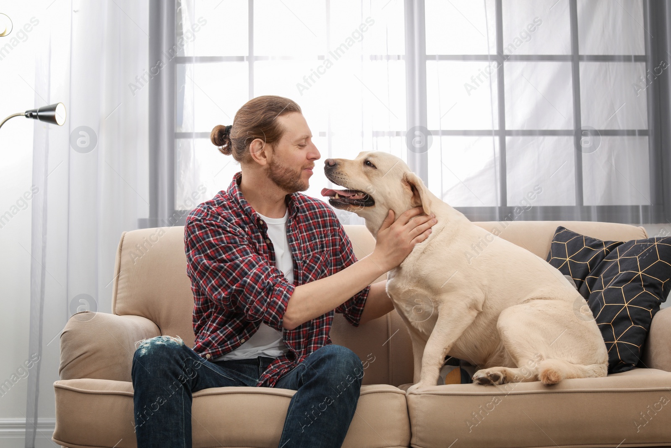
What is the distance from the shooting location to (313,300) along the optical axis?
1.40m

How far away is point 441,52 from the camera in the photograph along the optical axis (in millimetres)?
2883

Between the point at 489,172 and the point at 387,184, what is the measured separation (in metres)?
1.46

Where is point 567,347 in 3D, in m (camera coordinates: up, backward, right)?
(-0.38, -1.46, 0.71)

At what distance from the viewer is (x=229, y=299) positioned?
1.43m

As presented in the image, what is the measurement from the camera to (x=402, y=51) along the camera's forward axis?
112 inches

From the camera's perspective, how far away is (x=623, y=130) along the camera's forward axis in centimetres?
291

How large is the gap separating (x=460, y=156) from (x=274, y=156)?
154 centimetres

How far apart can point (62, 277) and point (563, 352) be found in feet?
8.36

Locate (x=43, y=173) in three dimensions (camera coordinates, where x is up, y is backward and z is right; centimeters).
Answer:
(29, -271, -166)

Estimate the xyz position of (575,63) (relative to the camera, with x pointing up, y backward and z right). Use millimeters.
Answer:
(990, -2930, 1479)

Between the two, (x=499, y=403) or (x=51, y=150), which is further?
(x=51, y=150)

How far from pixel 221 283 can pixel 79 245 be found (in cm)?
169

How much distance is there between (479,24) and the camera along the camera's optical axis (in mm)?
2914

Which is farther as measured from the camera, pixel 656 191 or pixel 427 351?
pixel 656 191

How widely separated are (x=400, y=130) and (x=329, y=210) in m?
1.17

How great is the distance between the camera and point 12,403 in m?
2.66

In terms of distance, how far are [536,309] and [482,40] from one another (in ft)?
6.63

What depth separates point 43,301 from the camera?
2.65 meters

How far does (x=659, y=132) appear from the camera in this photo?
115 inches

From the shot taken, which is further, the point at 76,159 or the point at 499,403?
the point at 76,159
